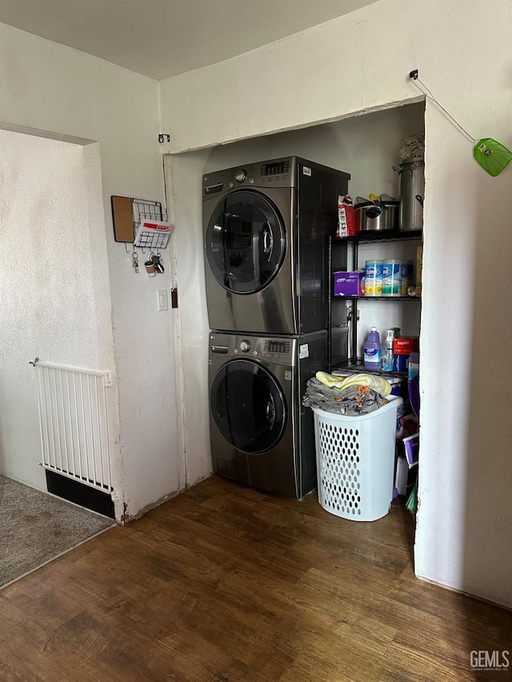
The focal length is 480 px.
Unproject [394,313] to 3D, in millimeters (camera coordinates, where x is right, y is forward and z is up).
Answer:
(780, 2715, 153)

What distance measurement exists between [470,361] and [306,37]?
1.46 metres

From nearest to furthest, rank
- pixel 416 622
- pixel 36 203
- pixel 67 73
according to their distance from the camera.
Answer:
pixel 416 622 → pixel 67 73 → pixel 36 203

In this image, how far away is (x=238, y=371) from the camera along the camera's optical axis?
8.69 ft

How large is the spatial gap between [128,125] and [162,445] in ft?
5.37

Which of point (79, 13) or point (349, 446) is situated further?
point (349, 446)

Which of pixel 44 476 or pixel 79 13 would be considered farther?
pixel 44 476

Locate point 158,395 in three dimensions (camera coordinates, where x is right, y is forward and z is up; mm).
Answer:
(-521, 2570, -289)

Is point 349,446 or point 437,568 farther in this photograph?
point 349,446

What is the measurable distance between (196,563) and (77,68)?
2.21 m

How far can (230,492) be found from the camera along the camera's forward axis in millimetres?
2725

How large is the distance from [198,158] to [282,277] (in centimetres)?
89

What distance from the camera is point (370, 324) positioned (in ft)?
9.29

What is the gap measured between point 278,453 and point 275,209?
1253 mm

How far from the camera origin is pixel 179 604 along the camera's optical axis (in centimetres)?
183

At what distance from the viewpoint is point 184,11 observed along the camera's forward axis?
5.93 feet

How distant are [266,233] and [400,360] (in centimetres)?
97

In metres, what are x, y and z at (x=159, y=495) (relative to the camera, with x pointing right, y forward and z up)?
(-0.52, 2.60, -0.83)

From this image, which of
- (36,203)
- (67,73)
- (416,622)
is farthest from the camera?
(36,203)

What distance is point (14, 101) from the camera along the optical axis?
6.27 feet

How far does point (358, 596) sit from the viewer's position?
1833 mm

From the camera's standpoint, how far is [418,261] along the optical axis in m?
2.28

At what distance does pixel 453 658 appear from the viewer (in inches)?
60.8
